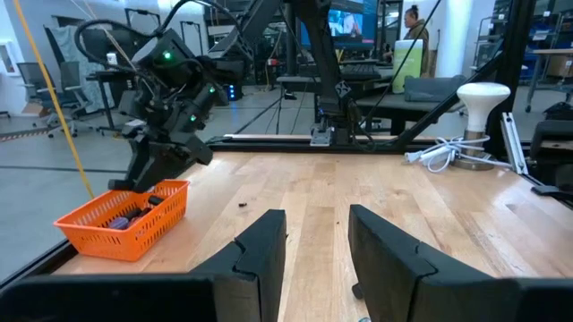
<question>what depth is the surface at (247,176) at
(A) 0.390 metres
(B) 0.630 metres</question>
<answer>B</answer>
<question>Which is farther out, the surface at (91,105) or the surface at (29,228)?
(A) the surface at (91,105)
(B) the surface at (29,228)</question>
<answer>A</answer>
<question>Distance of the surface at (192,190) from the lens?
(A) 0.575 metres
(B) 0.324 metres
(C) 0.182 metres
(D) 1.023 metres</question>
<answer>A</answer>
